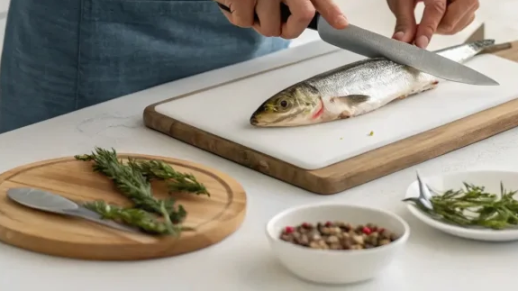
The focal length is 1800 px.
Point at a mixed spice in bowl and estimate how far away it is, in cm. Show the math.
Pixel: (335, 242)
Edge pixels: (269, 242), (407, 239)
Apparent size = √((407 − 269)² + (242 − 239)²) = 138 px
Actual size ≈ 11.5 cm
Distance = focal length × actual size ÷ apparent size = 1800 × 11.5 ÷ 138 = 150.0 cm
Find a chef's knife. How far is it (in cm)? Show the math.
Pixel: (388, 50)
Edge pixels: (216, 3), (495, 83)
Apparent size = √((495 − 216)² + (83 − 3)²) = 290 px
Actual size ≈ 29.7 cm
Distance = focal length × actual size ÷ apparent size = 1800 × 29.7 ÷ 290 = 184.3 cm
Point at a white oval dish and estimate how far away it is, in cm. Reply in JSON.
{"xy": [492, 185], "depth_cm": 161.0}
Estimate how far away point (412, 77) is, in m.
1.813
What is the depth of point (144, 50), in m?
2.030
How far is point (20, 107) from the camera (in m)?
2.096
